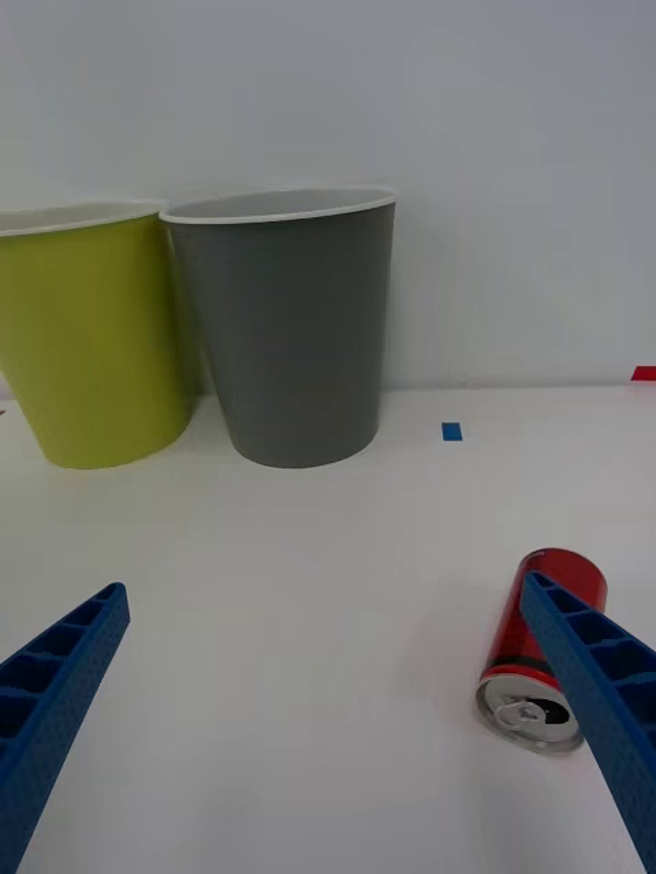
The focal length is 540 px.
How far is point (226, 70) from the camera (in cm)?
49.8
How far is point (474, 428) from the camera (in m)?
0.56
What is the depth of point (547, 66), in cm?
47.4
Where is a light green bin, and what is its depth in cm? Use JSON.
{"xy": [86, 335], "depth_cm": 46.2}
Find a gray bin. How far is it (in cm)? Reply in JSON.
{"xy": [289, 328], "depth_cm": 43.0}
